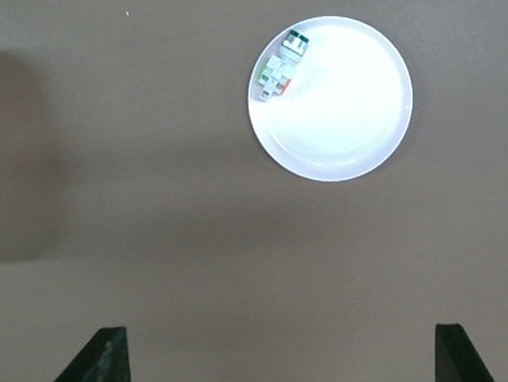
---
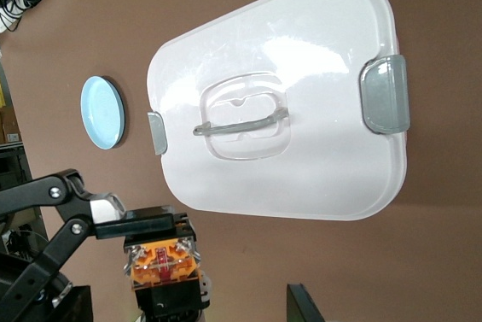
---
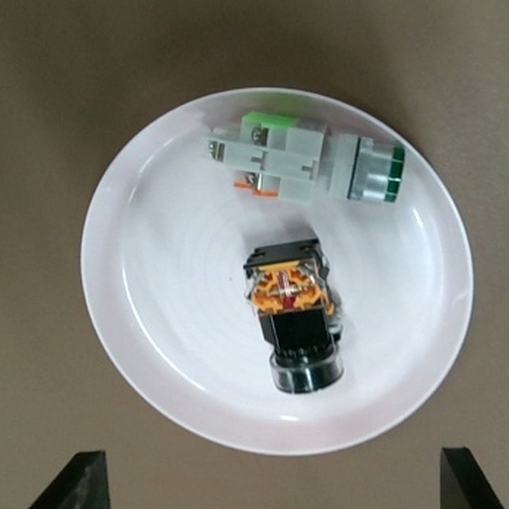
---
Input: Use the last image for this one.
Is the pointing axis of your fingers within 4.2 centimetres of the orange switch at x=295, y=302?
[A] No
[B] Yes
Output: [B] Yes
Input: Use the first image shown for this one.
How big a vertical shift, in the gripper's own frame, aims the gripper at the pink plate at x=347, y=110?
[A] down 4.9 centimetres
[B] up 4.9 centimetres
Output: [B] up 4.9 centimetres
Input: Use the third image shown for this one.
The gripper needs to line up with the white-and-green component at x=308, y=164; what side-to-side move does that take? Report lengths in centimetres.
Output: right 1.0 centimetres
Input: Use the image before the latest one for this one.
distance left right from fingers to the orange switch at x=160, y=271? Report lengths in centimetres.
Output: left 1.3 centimetres
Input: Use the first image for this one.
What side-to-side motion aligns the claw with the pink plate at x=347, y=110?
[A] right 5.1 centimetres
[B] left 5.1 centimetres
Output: [A] right 5.1 centimetres
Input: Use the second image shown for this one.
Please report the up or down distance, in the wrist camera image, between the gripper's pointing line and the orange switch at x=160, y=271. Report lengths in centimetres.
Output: up 1.3 centimetres
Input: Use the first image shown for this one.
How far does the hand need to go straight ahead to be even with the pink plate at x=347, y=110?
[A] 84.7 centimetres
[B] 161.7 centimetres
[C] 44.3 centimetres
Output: [C] 44.3 centimetres
